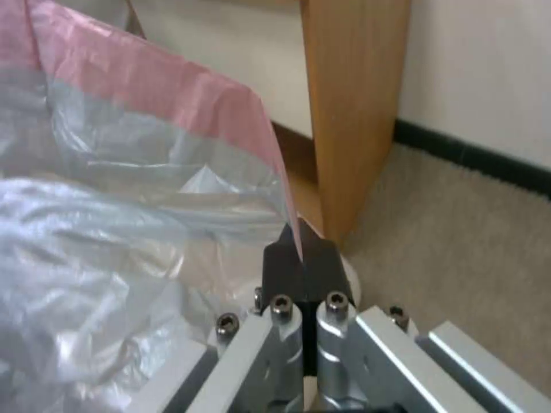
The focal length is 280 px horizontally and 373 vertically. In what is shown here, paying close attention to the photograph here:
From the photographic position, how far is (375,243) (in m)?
0.628

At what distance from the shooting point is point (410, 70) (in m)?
0.634

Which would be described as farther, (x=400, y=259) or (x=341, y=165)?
(x=400, y=259)

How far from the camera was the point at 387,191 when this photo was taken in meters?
0.677

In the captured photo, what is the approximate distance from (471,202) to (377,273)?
0.250 meters

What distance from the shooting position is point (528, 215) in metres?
0.585

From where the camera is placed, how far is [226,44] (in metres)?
0.385

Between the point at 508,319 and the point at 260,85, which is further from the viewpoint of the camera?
the point at 508,319

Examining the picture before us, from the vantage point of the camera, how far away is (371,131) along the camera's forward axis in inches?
22.72

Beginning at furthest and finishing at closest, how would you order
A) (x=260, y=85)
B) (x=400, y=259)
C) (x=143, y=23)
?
1. (x=400, y=259)
2. (x=143, y=23)
3. (x=260, y=85)

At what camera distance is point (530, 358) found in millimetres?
480

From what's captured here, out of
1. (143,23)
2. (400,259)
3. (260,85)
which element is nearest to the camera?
(260,85)

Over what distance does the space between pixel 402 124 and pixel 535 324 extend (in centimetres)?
41.2

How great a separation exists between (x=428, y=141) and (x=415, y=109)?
6.9 cm

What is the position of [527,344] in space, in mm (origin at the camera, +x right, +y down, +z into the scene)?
(444, 181, 489)

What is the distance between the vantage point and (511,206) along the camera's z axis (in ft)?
1.974

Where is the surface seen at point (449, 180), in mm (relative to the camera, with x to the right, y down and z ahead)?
(411, -49, 657)

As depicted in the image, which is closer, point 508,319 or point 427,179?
point 508,319

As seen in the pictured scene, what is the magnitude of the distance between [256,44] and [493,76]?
49.0 centimetres

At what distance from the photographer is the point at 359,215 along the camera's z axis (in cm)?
66.8

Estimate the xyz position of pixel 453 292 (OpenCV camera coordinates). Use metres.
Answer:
(0.352, 0.126, 0.550)

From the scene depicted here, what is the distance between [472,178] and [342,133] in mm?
402

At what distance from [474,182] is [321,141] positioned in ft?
1.521
